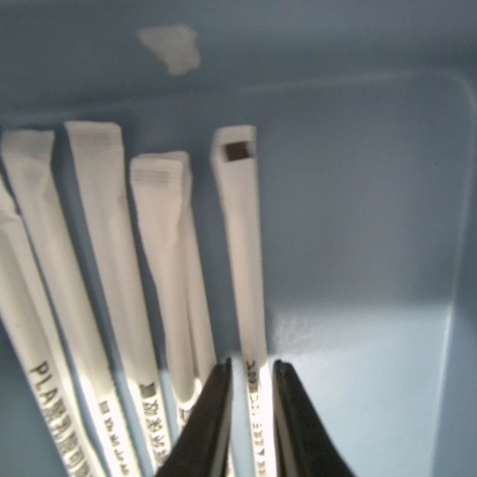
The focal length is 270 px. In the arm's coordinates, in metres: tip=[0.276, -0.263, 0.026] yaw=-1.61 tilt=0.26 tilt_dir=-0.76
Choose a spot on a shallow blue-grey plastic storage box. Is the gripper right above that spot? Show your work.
Shallow blue-grey plastic storage box: at (435, 118)
Spot straight below the gripper: (244, 377)
Gap right in the image: about 0.058 m
Gap up in the image: about 0.083 m
Image right, in the arm's axes = (cos(yaw), sin(yaw)) = (cos(-1.61), sin(-1.61)) = (-0.039, -0.999)
Image up, in the arm's axes = (-sin(yaw), cos(yaw)) = (0.999, -0.039)
Move = gap right * image right + gap up * image up = 0.058 * (-0.039, -0.999) + 0.083 * (0.999, -0.039) = (0.081, -0.061) m
New position = tip + move = (0.276, -0.263) + (0.081, -0.061) = (0.357, -0.324) m
Length of the move = sqrt(0.081^2 + (-0.061)^2) = 0.101 m
Lined up (within 0.02 m)? 0.101 >= 0.02, so no
